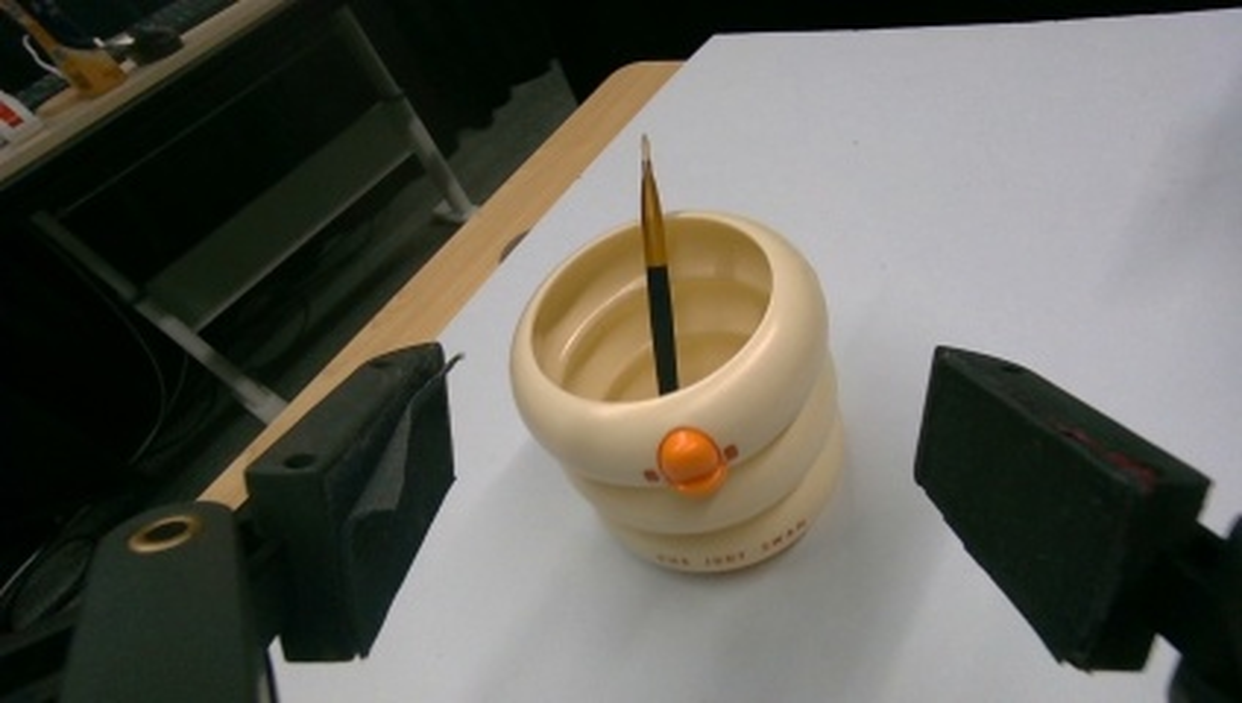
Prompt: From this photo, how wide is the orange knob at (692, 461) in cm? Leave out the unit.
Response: 1.8

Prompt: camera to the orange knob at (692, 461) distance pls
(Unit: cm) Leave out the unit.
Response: 16.9

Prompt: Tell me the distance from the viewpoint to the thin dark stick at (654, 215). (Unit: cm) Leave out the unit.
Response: 20.9

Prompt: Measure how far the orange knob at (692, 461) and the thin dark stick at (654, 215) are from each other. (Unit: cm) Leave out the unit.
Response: 8.4

